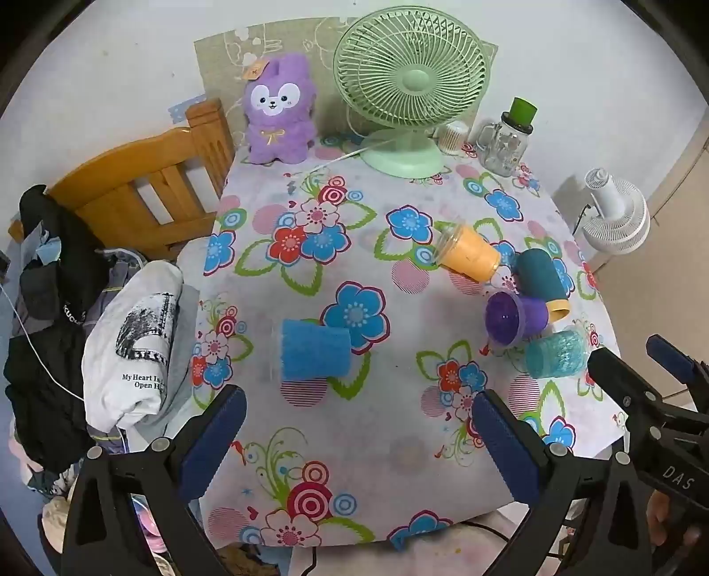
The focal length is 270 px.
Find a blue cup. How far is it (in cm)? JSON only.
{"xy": [313, 351], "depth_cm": 26.6}
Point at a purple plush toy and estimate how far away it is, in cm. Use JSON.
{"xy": [279, 100], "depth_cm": 36.1}
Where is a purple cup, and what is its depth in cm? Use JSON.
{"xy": [513, 318], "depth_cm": 29.8}
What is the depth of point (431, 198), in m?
0.445
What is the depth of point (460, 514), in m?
0.243
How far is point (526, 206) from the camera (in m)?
0.465
